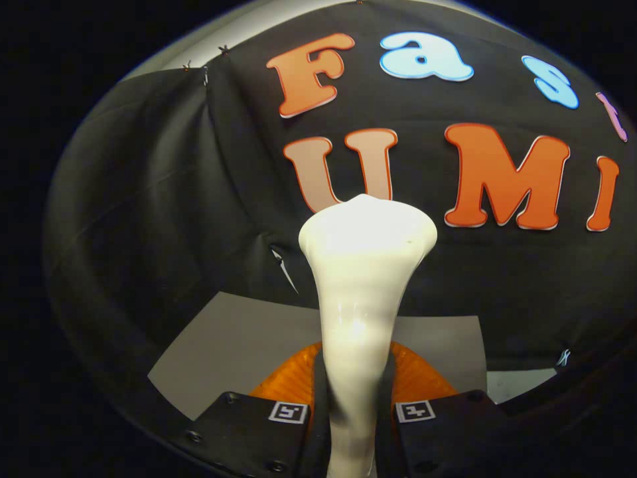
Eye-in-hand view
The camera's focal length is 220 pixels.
Report the depth value at the grey sheet at (235, 338). Report lengths in mm.
331 mm.

How far does the spot at pixel (292, 182) lie from the point of view of this shot in mm?
756 mm.

distance camera the spot at pixel (439, 178)
Report lengths in mm.
496 mm.

Please report the distance between the lens and the spot at pixel (479, 226). Report lengths in mm.
493 mm.

I want to know how far the grey sheet at (235, 338) is from the spot at pixel (525, 290). Report lengths in mm.
866 mm.

How much further away from here is the spot at pixel (325, 185) than the spot at pixel (530, 222) in mm?
300 mm.

